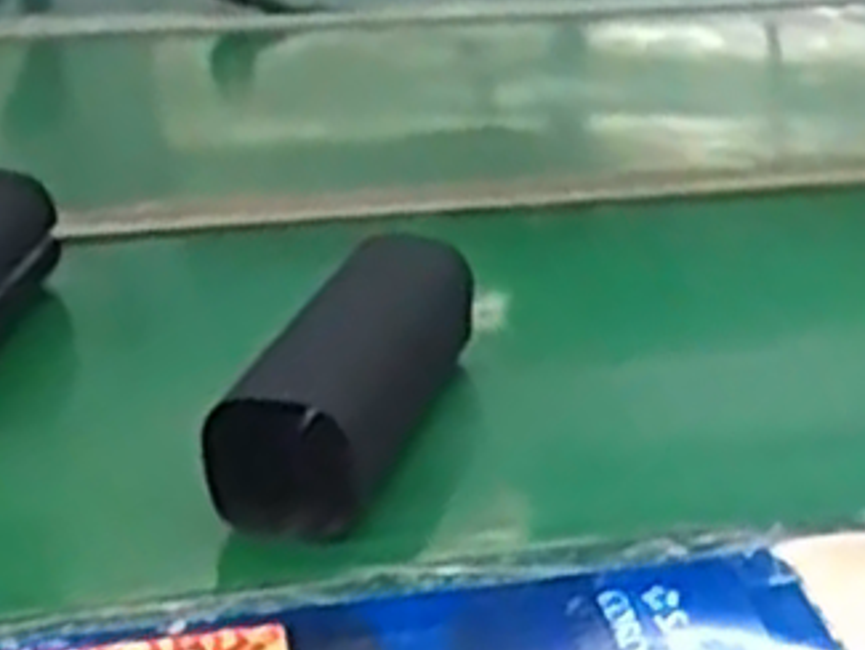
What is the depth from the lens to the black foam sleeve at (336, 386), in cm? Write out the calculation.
Edge pixels: (434, 239), (238, 531)
Actual span parallel to the image plane: about 16.9 cm
Span in pixels = sqrt((434 - 238)^2 + (531 - 239)^2) = 352 px
Focal length: about 1780 px
Distance = focal length * actual span / span in pixels = 1780 * 16.9 / 352 = 85.5 cm
